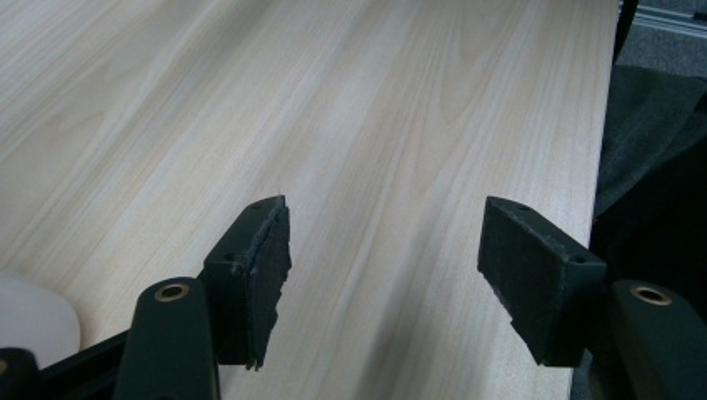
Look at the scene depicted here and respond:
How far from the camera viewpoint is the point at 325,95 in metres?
0.185

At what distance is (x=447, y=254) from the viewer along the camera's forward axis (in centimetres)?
14.7

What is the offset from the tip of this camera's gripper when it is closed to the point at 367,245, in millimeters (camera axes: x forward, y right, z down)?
(36, -4, 11)

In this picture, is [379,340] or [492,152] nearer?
[379,340]

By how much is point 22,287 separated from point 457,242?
15.1cm

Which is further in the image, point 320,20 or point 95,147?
point 320,20

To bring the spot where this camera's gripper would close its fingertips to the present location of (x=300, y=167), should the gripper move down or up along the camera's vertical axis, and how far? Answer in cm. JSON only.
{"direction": "up", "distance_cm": 2.3}

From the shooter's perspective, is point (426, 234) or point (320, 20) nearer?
point (426, 234)

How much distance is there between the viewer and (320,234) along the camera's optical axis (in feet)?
0.502

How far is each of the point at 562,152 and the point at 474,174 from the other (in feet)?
0.140

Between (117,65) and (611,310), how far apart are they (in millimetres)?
246

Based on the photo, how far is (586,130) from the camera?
0.169m

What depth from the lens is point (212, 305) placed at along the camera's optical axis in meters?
0.068

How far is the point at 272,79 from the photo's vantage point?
19.2 centimetres

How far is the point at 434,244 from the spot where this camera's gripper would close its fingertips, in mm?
44

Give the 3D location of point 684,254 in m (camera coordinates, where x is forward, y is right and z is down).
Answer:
(0.224, 0.206, 0.034)

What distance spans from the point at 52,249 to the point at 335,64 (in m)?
0.159

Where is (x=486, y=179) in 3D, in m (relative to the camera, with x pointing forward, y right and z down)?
(0.160, 0.059, -0.009)

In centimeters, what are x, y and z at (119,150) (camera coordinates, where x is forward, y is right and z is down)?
(17.7, -11.5, -2.4)

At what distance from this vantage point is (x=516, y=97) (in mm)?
179

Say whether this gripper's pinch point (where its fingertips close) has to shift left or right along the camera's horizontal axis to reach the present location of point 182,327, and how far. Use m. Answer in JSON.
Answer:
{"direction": "left", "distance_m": 0.037}

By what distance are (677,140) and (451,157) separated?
8.41 inches

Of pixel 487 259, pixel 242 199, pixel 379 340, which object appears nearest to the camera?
pixel 487 259

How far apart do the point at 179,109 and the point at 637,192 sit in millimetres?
302

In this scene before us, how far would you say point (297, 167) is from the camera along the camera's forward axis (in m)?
0.168

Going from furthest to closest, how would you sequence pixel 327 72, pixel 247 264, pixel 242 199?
pixel 327 72, pixel 242 199, pixel 247 264

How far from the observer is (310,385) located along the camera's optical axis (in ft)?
0.422
